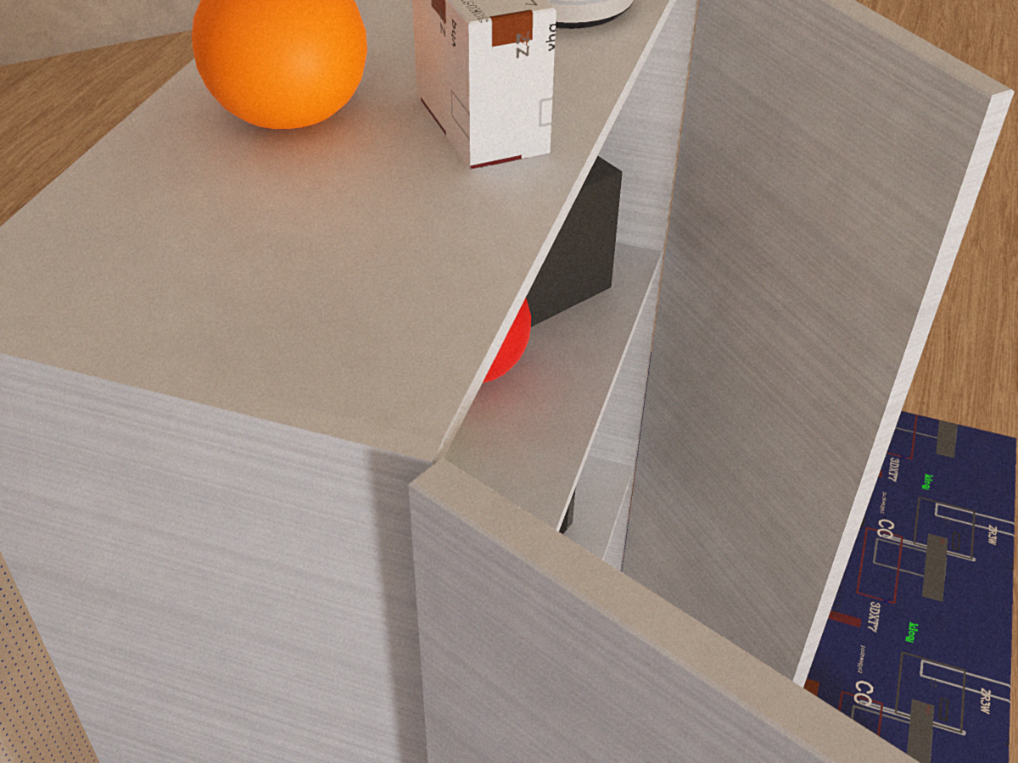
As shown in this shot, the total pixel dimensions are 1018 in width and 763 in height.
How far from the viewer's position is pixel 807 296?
0.64 meters

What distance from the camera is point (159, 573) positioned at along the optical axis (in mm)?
412

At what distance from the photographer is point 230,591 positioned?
0.40 meters

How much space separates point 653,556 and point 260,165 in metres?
0.60

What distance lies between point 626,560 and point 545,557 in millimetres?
711

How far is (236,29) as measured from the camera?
0.41 metres

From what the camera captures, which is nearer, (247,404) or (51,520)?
(247,404)

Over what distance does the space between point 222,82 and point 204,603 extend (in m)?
0.20

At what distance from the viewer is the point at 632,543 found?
3.179 ft

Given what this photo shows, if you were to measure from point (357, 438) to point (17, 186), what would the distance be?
3.02 m

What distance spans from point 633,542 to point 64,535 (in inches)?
24.43

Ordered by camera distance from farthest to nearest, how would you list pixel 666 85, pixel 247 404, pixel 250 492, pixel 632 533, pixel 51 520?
pixel 632 533
pixel 666 85
pixel 51 520
pixel 250 492
pixel 247 404

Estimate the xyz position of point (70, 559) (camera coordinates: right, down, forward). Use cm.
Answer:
(-16.7, 6.8, 42.6)

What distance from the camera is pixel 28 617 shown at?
1000 mm

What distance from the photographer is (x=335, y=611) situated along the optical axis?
0.39 metres

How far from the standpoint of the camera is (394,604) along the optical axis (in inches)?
14.79

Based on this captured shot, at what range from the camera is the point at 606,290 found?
0.73 metres

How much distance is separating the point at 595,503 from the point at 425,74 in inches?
19.21

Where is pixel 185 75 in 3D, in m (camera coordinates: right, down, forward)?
(-0.142, -0.134, 0.488)

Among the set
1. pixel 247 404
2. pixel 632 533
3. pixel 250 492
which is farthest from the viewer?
pixel 632 533

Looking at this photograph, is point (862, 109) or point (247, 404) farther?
point (862, 109)

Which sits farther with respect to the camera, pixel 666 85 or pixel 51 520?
pixel 666 85

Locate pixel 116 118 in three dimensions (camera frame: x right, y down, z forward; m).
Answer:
(-1.155, -0.775, 3.283)
